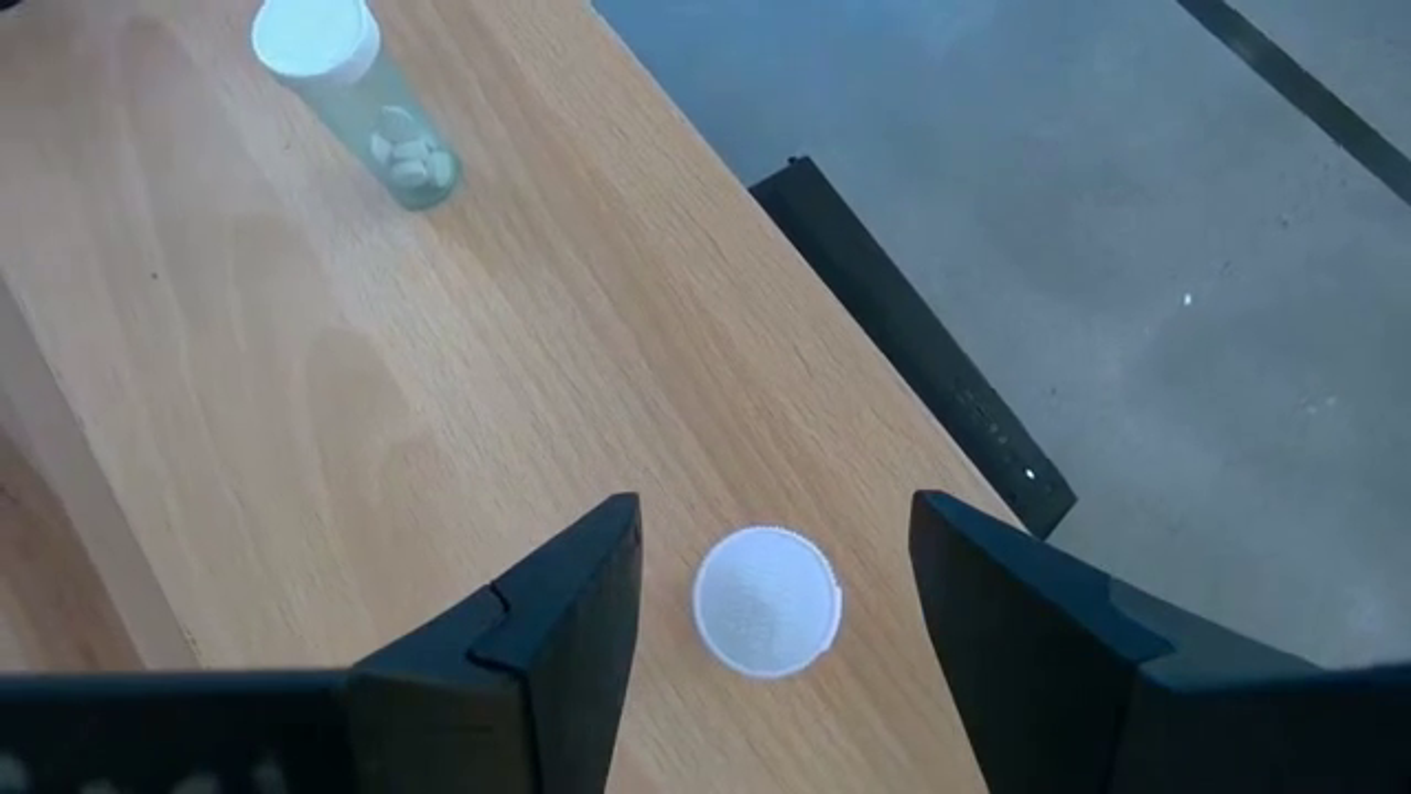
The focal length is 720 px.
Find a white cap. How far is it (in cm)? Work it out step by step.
Location: (766, 596)
Edge pixels: (767, 528), (767, 678)
Size in pixels = 678 − 528 = 150 px
Actual size ≈ 2.6 cm
Depth = focal length × actual size / size in pixels = 720 × 2.6 / 150 = 12.5 cm
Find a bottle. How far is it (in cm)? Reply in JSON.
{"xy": [316, 36], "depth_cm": 15.8}
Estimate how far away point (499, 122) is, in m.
0.226
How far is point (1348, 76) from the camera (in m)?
1.368
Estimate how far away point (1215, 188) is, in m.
1.275
